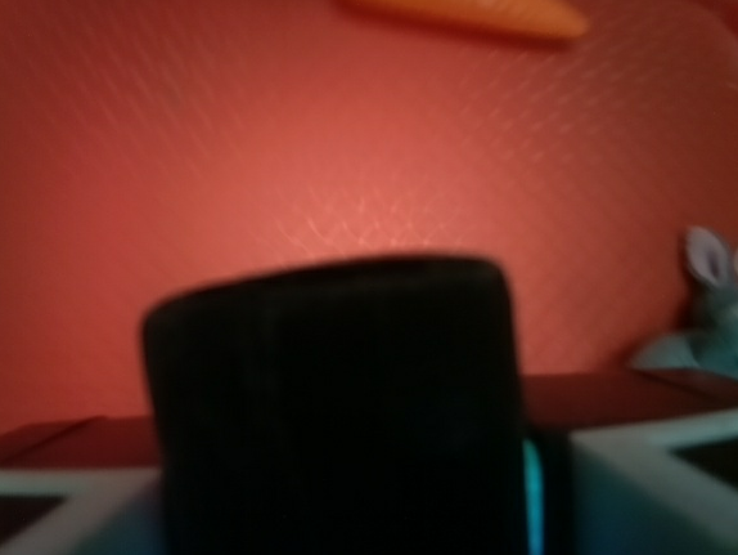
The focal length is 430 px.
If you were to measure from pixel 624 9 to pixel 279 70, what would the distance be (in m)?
0.144

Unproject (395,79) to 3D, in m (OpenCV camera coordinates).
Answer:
(0.010, -0.073, 0.157)

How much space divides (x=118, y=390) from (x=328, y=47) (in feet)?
0.477

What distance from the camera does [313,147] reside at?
153 millimetres

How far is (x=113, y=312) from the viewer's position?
0.145 meters

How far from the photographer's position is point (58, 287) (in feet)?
0.473

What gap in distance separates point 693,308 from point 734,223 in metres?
0.042

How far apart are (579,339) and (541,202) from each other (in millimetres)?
53

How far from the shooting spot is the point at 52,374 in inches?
5.60

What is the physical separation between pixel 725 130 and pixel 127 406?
0.849 ft

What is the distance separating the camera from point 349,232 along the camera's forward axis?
152 mm

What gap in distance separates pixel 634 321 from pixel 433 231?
85 mm

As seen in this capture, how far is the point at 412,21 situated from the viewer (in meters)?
0.161

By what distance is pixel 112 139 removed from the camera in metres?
0.148

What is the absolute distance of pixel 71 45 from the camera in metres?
0.150

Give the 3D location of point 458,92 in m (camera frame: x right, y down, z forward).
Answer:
(0.033, -0.069, 0.159)

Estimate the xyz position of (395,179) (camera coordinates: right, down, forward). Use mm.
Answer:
(10, -35, 154)

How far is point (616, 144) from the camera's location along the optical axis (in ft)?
0.531
